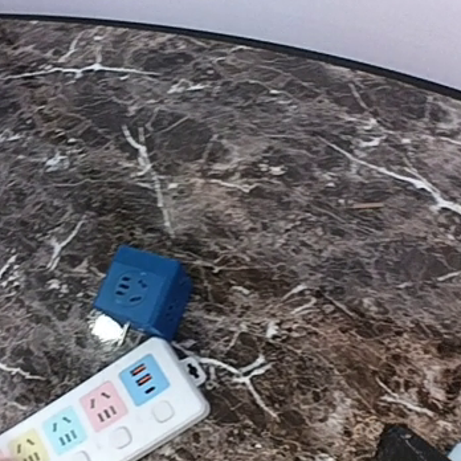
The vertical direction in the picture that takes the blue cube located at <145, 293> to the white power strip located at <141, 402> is down.
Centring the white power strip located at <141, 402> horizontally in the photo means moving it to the right.
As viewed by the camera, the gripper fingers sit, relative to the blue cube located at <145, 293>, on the right.
